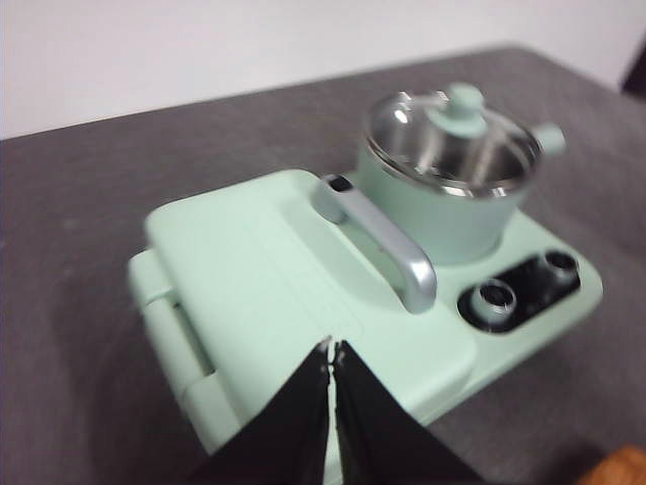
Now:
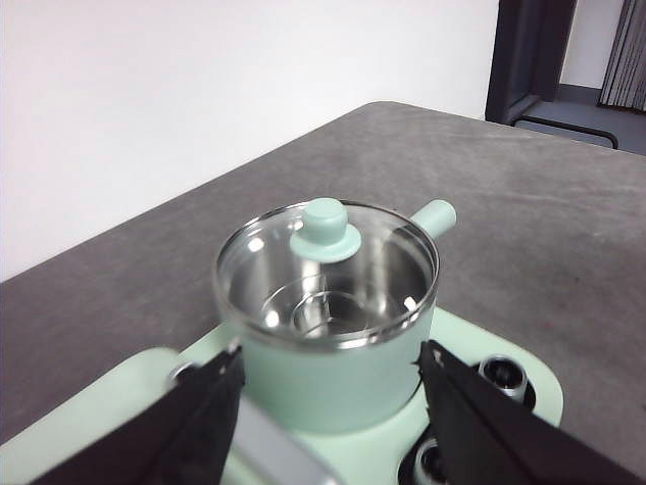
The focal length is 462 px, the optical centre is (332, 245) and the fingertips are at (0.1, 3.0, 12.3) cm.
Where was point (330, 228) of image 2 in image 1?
[468, 108]
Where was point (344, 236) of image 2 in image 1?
[474, 120]
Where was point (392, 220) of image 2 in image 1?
[511, 127]
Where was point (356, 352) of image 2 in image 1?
[456, 199]
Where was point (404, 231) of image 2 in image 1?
[517, 138]
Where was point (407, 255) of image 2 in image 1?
[512, 156]
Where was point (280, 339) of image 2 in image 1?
[404, 174]
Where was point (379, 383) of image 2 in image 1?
[463, 232]
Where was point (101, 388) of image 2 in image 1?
[259, 184]
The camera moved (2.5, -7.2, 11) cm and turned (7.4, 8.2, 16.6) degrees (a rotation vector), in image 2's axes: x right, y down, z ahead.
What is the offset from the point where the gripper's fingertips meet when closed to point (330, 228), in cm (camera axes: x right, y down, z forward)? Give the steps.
Same point in image 1: (468, 108)
Lens distortion: small
Without the rotation = (468, 108) rotated by (-7.4, -8.2, -16.6) degrees = (363, 151)
Parallax in y = 151 - 228 = -77 px
Pixels from centre = 151 - 245 = -94 px
Depth = (focal length · move down - pixels from centre · move ahead) / parallax = (462 · (-7.2) - (-94) · 11) / (-77) = (-3326.4 - (-1034)) / (-77) = -2292.4 / (-77) = 29.8 cm
Right of the camera = (x - centre x) · depth / focal length = (330 - 332) · 29.8 / 462 = -0.1 cm
Down from the camera = (y - centre y) · depth / focal length = (228 - 245) · 29.8 / 462 = -1.1 cm
From the fingertips = (right, down, depth) - fingertips = (-0.1, -1.1, 29.8) - (0.1, 3.0, 12.3) = (-0.2, -4.1, 17.5) cm
Would closing now pinch that exact spot? no
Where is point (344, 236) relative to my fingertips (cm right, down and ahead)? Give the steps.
Same point in image 1: (474, 120)
Lens distortion: small
Without the rotation = (474, 120) rotated by (-7.4, -8.2, -16.6) degrees = (371, 160)
Parallax in y = 160 - 236 = -76 px
Pixels from centre = 160 - 245 = -85 px
Depth = (focal length · move down - pixels from centre · move ahead) / parallax = (462 · (-7.2) - (-85) · 11) / (-76) = (-3326.4 - (-935)) / (-76) = -2391.4 / (-76) = 31.5 cm
Right of the camera = (x - centre x) · depth / focal length = (344 - 332) · 31.5 / 462 = 0.8 cm
Down from the camera = (y - centre y) · depth / focal length = (236 - 245) · 31.5 / 462 = -0.6 cm
From the fingertips = (right, down, depth) - fingertips = (0.8, -0.6, 31.5) - (0.1, 3.0, 12.3) = (0.7, -3.6, 19.2) cm
Would closing now pinch that exact spot? no
